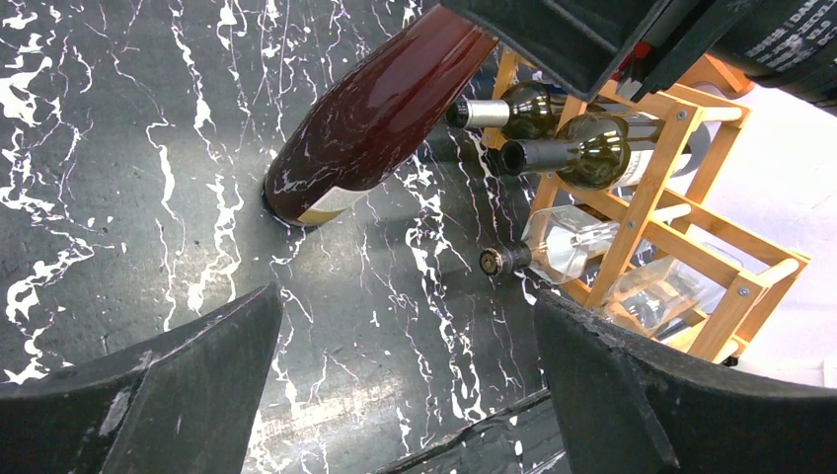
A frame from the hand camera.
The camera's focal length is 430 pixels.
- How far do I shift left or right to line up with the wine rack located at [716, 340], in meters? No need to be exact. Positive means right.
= 0.26
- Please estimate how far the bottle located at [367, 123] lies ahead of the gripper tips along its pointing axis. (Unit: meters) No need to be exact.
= 0.14
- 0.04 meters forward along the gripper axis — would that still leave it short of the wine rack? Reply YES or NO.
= YES
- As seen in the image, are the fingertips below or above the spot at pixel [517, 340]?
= above
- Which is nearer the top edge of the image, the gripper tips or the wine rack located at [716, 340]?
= the gripper tips
